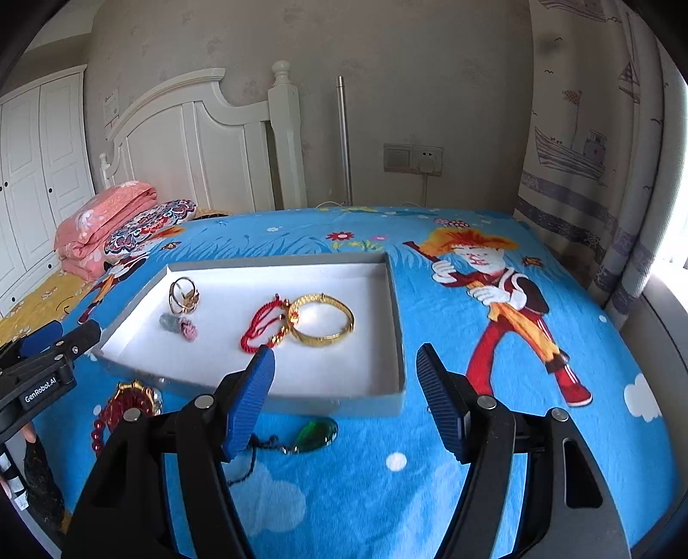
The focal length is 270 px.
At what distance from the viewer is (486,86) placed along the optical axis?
515 mm

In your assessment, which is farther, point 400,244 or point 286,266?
point 400,244

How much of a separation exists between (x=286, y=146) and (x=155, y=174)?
2.615ft

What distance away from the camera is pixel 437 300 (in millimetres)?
261

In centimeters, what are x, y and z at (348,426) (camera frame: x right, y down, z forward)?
(0.1, 9.5, 15.9)

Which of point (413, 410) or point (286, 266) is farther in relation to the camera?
point (286, 266)

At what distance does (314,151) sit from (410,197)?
0.342 meters

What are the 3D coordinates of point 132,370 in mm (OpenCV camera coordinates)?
(-181, 73, 161)

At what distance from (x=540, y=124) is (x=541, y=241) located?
254mm

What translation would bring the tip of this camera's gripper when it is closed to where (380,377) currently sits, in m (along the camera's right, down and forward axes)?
(0.024, 0.033, 0.059)

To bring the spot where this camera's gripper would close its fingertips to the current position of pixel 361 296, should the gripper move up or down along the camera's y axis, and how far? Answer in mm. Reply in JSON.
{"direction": "up", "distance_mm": 24}

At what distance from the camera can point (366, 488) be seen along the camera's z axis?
0.400 ft

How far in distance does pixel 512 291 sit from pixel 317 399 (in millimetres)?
247

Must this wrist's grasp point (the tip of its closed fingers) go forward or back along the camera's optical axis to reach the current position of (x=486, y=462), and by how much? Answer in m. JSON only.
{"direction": "back", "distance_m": 0.082}

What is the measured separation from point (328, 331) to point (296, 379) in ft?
0.182

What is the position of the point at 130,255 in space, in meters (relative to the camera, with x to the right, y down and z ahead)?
(-0.444, -0.059, 0.412)

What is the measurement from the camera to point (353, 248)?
37.0cm

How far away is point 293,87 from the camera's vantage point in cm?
64.8

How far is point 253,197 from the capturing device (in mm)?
898

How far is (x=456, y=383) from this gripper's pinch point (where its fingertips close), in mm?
60

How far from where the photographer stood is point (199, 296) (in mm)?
282

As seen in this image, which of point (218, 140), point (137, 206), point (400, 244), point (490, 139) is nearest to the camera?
point (400, 244)

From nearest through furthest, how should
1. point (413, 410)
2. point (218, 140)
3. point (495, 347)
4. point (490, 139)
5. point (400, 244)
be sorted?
point (413, 410) < point (495, 347) < point (400, 244) < point (490, 139) < point (218, 140)

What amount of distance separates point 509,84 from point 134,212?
1529 mm

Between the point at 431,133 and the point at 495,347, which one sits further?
the point at 431,133

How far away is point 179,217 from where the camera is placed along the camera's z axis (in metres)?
0.706

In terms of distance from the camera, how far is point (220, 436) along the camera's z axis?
60 mm
